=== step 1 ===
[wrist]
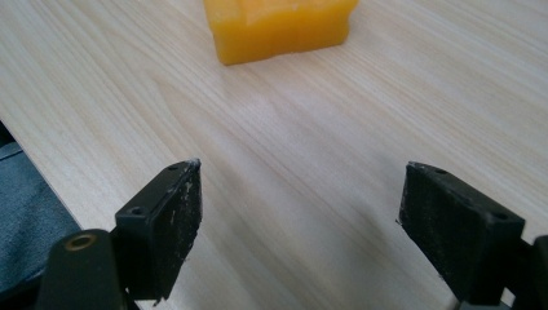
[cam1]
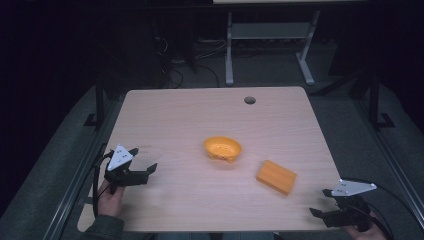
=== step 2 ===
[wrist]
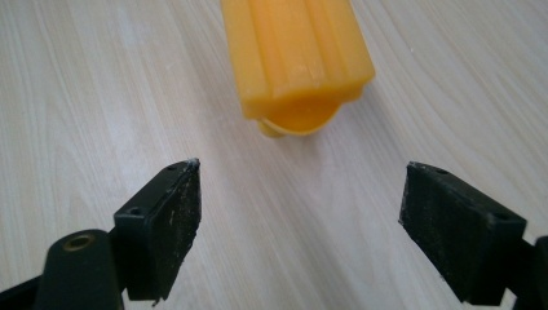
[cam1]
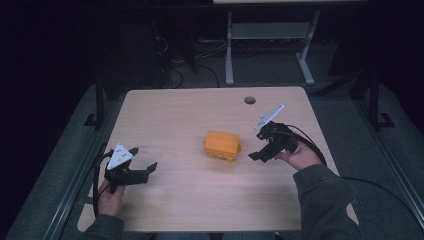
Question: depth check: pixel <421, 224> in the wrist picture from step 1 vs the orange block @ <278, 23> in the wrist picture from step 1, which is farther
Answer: The orange block @ <278, 23> in the wrist picture from step 1.

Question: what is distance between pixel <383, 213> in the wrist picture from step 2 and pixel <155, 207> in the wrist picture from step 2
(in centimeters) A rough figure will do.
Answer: ~18 centimetres.

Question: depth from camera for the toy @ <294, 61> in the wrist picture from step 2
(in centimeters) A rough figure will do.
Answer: ~14 centimetres.

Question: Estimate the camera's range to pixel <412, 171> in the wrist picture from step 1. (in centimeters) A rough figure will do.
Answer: ~9 centimetres.

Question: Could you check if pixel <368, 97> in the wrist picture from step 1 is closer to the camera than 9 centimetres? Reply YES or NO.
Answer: NO.

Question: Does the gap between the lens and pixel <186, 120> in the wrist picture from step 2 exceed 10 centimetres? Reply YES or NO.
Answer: YES.

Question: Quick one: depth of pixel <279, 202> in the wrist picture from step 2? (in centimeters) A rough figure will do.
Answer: ~21 centimetres.

